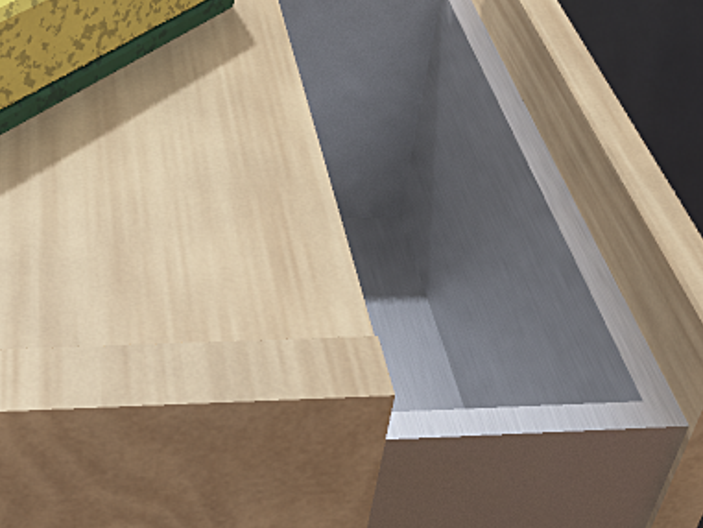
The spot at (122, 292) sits 25.9 cm from the camera.
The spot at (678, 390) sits 31.6 cm from the camera.
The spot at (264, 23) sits 34.3 cm from the camera.
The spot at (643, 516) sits 33.3 cm from the camera.
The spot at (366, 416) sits 25.0 cm from the camera.
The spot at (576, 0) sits 95.6 cm from the camera.
